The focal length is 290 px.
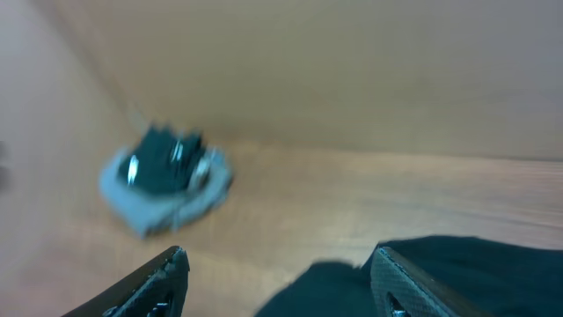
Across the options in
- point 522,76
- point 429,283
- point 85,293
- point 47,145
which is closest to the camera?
point 429,283

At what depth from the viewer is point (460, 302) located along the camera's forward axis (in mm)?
58

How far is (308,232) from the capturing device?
63.4 centimetres

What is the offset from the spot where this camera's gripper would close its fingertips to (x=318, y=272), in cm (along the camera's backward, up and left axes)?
(-47.3, -19.4, -7.8)

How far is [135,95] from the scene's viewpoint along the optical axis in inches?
36.03

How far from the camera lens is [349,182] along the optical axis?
2.291 ft

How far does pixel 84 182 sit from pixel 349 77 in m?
0.876

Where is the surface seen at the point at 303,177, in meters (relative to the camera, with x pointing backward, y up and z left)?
(-0.748, -0.052, -0.063)

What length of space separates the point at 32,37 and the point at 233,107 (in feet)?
1.785

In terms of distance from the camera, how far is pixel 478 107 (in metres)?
0.585

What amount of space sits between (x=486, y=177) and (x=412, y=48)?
0.327 metres

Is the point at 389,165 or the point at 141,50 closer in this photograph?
the point at 389,165

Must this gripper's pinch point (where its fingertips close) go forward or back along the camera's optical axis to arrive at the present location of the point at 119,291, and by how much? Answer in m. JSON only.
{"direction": "back", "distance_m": 0.032}

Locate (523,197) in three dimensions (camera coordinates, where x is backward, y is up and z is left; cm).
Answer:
(-56.3, -8.0, -48.8)

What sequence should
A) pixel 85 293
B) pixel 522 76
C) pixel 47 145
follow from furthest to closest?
pixel 47 145
pixel 85 293
pixel 522 76

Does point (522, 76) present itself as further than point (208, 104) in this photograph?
No

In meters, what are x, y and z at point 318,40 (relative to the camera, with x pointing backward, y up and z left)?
(-0.584, 0.240, -0.080)

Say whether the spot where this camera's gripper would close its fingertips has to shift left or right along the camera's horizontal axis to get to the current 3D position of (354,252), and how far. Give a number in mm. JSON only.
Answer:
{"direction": "right", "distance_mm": 152}

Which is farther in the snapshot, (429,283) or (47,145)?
(47,145)

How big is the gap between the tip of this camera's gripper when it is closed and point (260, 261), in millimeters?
556

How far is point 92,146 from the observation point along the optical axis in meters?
0.922

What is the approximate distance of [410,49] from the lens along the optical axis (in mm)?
543

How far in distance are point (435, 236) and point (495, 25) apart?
1.276ft

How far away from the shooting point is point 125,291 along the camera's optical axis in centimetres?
6.2

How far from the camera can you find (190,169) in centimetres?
71.7

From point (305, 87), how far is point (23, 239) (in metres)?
0.888

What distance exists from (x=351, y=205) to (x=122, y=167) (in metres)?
0.564
